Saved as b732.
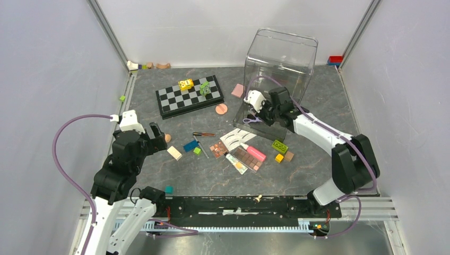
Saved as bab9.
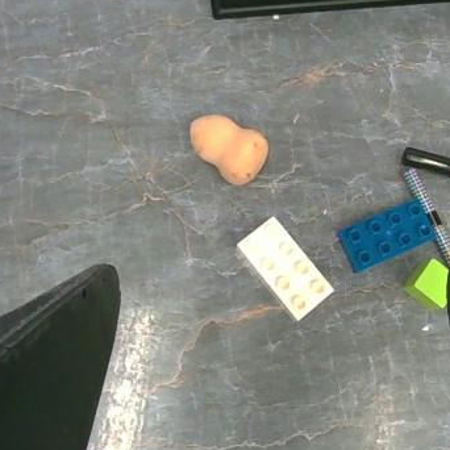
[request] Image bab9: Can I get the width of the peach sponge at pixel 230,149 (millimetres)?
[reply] 32mm.
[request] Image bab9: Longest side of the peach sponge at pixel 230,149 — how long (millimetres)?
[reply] 55mm.
